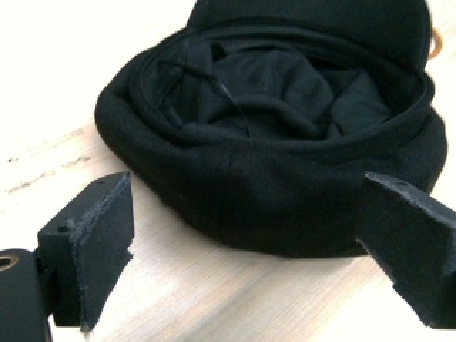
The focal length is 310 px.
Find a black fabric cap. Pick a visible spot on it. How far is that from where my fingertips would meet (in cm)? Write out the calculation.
Where the fingertips would meet: pixel (244, 191), depth ≈ 11.4 cm
Black fabric cap: pixel (271, 103), depth ≈ 20.0 cm
Forward = object depth − fingertip depth = 20.0 − 11.4 = 8.6 cm
Right of the fingertips ≈ 2.5 cm
Down from the fingertips ≈ -5.1 cm
Straight-line distance = √(forward² + right² + down²) = √(8.6² + 2.5² + (-5.1)²) = 10.3 cm
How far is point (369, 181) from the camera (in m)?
0.09
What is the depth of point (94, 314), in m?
0.07
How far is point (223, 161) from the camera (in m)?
0.14
